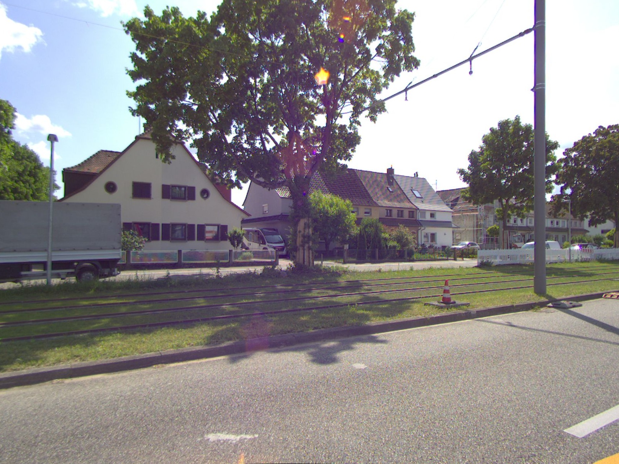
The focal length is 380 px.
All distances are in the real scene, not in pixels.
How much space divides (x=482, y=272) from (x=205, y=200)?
1990 centimetres

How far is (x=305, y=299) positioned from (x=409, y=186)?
145 ft

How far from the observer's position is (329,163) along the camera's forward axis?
65.2ft

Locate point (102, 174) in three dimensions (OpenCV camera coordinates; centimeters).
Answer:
(-1404, -376, 2522)

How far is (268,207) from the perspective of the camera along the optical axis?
39347mm

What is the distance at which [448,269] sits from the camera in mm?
19748

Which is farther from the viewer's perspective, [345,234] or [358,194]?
[358,194]

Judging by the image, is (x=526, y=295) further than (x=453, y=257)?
No

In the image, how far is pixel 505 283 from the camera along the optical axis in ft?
45.9

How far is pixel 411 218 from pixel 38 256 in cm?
4146

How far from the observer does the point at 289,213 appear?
18025 millimetres

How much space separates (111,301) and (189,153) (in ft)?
69.4

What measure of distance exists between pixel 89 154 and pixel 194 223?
29.8 ft

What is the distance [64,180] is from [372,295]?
24208 millimetres

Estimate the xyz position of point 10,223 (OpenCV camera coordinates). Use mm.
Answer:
(-9418, -269, 11598)

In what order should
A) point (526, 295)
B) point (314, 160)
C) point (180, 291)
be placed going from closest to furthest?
point (526, 295), point (180, 291), point (314, 160)

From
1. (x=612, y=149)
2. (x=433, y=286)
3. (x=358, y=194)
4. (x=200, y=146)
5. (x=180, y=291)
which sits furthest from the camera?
(x=358, y=194)

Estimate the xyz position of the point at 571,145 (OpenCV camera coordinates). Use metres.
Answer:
(24.76, -7.88, 37.34)

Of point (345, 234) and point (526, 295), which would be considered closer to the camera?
point (526, 295)

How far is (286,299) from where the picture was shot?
987 cm

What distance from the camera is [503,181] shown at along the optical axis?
2535 cm

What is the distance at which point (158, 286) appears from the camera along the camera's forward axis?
39.0 ft

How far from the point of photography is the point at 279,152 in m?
17.4
